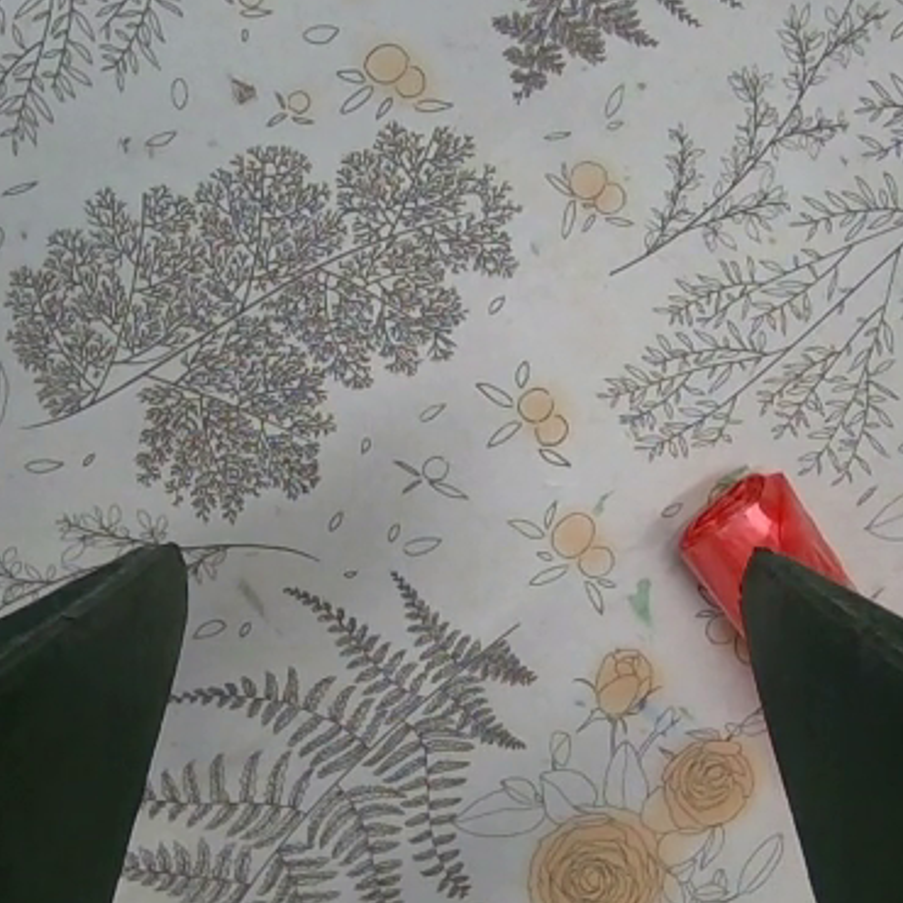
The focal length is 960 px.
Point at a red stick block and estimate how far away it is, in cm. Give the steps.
Pixel: (755, 516)
Edge pixels: (706, 589), (811, 522)
Apparent size = sqrt((811 - 706)^2 + (589 - 522)^2) = 125 px
Physical size: about 3.2 cm
Depth = focal length * physical size / apparent size = 960 * 3.2 / 125 = 24.6 cm
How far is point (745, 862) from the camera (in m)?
0.275
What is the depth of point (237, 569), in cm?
25.1
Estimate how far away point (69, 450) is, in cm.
24.4
